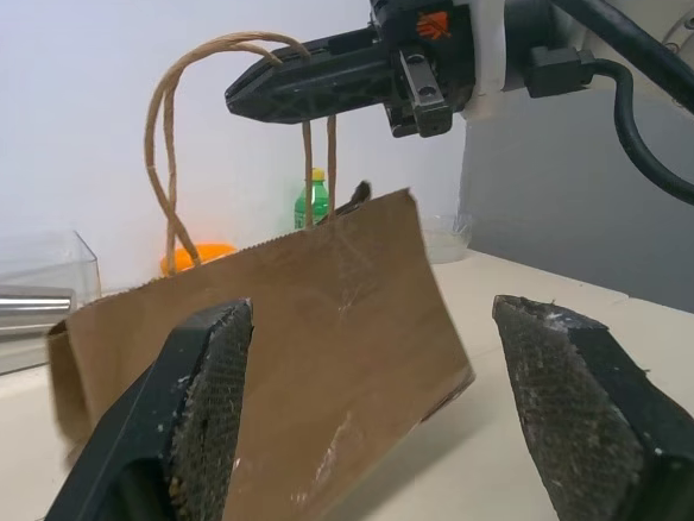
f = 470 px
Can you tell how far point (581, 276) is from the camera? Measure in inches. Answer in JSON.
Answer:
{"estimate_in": 32.4}
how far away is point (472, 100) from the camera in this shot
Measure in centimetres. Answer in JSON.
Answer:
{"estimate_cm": 20.3}
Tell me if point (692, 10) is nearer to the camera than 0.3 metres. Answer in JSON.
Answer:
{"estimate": true}
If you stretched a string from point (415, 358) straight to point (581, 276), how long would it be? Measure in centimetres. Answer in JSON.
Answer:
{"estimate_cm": 65.9}
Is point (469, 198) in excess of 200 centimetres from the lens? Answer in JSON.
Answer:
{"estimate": false}
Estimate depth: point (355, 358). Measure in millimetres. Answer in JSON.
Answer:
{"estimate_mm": 257}
